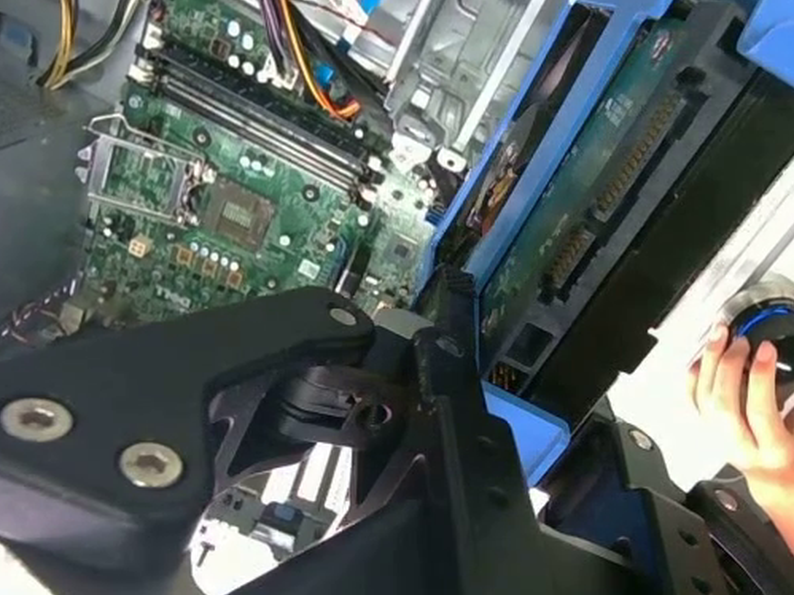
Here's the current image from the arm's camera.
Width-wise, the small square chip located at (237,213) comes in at 0.041 metres.
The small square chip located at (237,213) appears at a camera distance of 0.427 metres.
